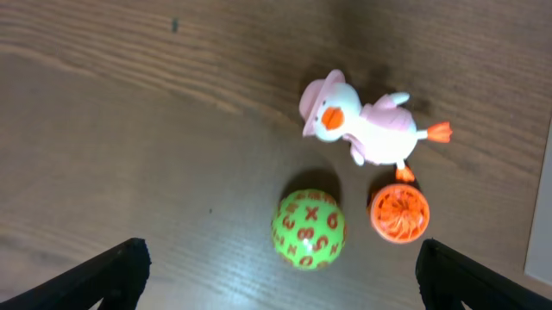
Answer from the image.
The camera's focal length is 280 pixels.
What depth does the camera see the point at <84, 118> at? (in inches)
Its depth is about 11.6 inches.

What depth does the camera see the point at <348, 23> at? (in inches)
Its depth is about 11.2 inches.

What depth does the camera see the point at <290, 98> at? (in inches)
Its depth is about 11.2 inches.

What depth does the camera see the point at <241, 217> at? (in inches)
Its depth is about 11.1 inches.

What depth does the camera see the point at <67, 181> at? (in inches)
Its depth is about 11.5 inches.

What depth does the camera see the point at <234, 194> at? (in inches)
Its depth is about 11.1 inches.

